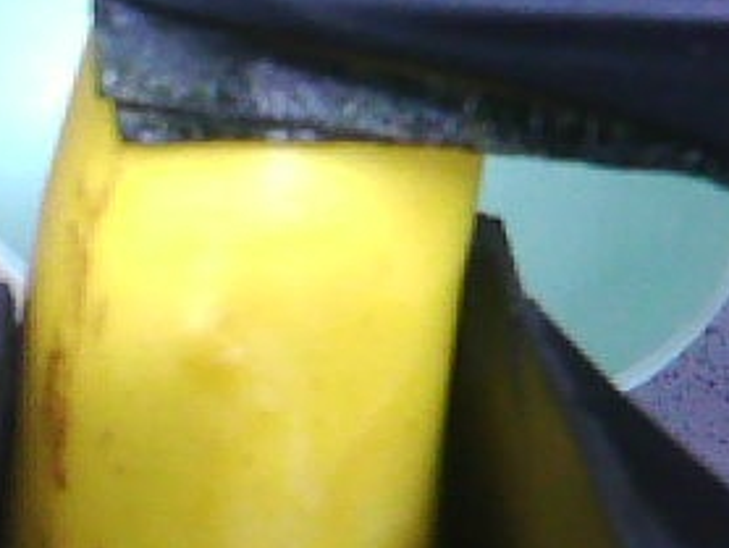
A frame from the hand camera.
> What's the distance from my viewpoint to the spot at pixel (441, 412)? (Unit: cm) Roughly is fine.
12 cm
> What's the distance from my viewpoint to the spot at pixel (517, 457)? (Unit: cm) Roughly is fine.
10 cm
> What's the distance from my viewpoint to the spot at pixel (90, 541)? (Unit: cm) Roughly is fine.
10 cm
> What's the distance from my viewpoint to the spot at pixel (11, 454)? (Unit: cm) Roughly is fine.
11 cm
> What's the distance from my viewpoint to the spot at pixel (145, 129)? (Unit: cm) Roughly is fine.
10 cm
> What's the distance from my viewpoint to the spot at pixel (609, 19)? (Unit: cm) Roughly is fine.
8 cm
